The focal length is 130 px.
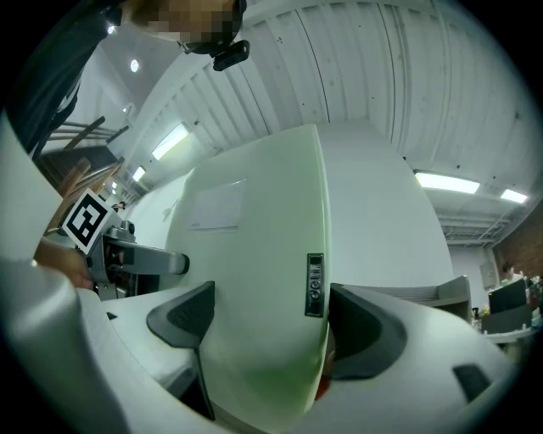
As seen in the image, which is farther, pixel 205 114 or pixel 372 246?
pixel 205 114

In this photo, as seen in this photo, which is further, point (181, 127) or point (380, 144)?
point (181, 127)

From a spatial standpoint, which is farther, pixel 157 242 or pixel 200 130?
pixel 200 130

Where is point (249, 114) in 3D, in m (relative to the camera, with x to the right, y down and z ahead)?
(-0.269, -1.244, 1.287)

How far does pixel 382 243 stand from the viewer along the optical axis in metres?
0.35

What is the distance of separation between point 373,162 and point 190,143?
2339 mm

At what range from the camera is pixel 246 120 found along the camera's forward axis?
53.45 inches

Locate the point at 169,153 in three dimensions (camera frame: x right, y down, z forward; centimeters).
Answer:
(-193.2, -119.3, 188.2)

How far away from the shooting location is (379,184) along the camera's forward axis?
487 millimetres

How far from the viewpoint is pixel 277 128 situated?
1201 mm

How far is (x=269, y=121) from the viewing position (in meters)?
1.16

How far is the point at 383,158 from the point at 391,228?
48.7 cm

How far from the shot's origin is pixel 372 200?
0.46 m

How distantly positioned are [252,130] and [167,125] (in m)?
1.50

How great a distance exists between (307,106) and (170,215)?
1.79m

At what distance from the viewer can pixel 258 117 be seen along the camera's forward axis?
4.272 feet

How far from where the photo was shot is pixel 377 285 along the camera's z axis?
0.29 metres
